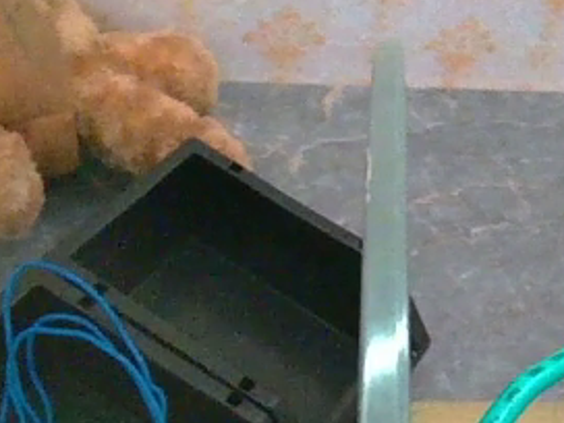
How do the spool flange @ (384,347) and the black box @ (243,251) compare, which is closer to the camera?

spool flange

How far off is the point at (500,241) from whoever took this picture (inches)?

22.8

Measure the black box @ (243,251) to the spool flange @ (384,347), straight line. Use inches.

17.9

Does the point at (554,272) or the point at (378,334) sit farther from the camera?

point at (554,272)

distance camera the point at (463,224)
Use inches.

23.1

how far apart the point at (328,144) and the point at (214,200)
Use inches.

5.8

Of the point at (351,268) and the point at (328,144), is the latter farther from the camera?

yes

